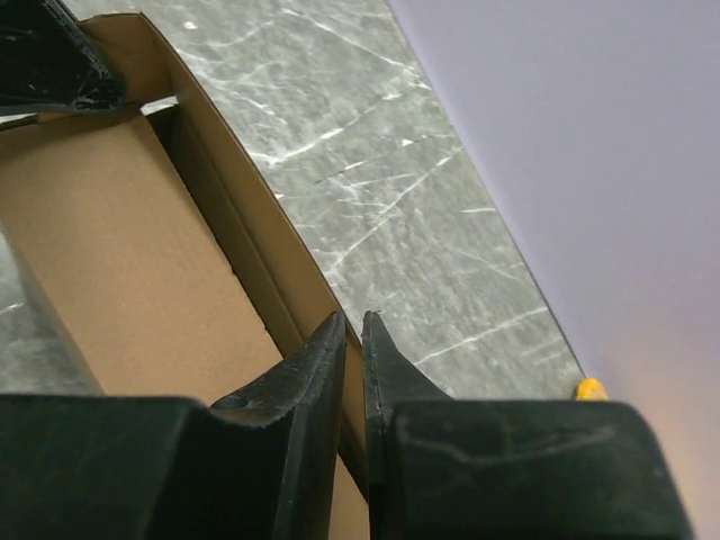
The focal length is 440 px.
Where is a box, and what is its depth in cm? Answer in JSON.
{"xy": [173, 275], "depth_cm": 17.2}
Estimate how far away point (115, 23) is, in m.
0.14
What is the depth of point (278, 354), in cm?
18.2
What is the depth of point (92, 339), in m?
0.15
